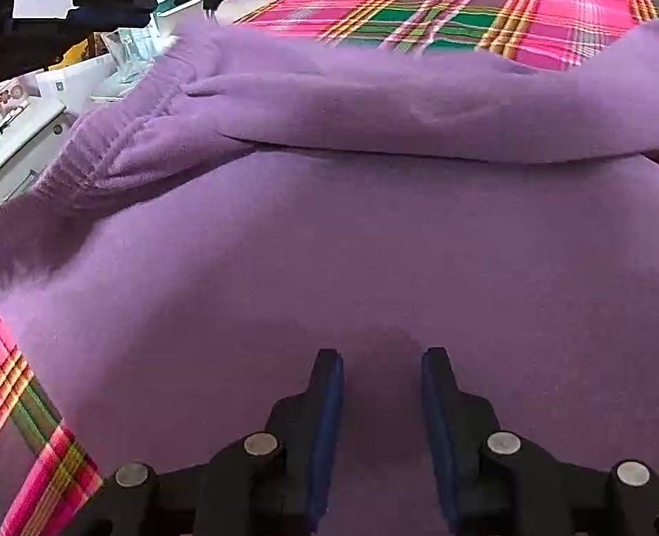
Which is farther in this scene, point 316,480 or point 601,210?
point 601,210

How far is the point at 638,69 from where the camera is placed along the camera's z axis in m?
0.152

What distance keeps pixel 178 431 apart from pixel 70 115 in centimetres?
124.3

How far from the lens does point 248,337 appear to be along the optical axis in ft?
0.477

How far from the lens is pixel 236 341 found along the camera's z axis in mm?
145

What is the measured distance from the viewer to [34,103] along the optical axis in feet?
2.881

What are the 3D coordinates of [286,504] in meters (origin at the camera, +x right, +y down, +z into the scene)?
(-0.008, 0.041, 0.066)

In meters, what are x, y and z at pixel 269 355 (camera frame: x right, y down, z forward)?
(-0.020, 0.029, 0.139)

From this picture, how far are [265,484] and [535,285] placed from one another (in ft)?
0.349

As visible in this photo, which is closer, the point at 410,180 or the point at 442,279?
the point at 442,279

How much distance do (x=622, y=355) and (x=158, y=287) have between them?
17.3cm

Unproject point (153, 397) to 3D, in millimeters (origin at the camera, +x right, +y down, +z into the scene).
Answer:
(-63, 46, 139)

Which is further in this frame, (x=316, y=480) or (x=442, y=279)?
(x=442, y=279)

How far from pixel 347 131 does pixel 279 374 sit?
0.113 m

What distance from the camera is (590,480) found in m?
0.062

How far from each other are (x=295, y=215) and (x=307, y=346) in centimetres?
6.1

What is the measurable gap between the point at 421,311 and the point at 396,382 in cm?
2.5

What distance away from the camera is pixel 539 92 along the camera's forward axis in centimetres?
15.8

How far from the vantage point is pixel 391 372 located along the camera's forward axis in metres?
0.127

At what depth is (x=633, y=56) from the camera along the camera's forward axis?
0.157 meters

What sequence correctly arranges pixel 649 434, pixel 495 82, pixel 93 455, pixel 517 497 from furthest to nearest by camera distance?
pixel 495 82 → pixel 93 455 → pixel 649 434 → pixel 517 497

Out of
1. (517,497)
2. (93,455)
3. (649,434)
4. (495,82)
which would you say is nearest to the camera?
(517,497)

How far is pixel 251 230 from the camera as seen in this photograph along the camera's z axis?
177mm
